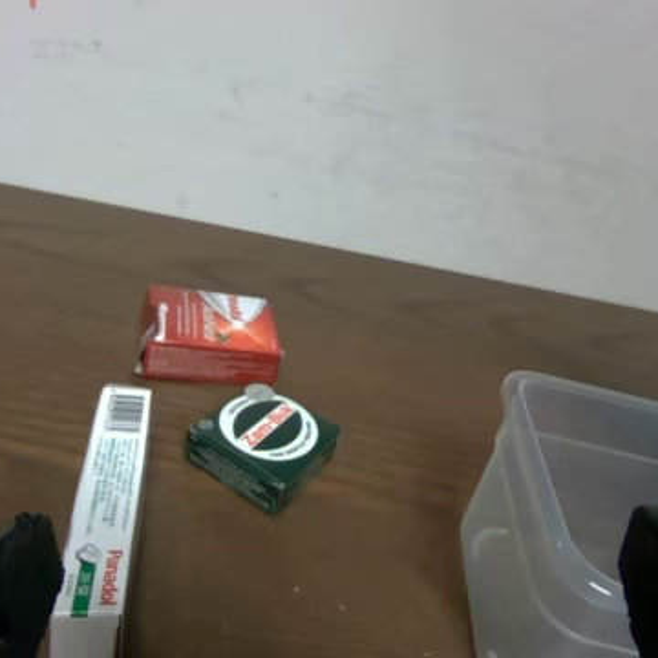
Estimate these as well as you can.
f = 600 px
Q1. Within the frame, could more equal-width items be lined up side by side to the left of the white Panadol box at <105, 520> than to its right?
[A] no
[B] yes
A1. [A] no

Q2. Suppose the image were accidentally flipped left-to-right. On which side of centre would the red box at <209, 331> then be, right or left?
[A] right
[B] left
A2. [A] right

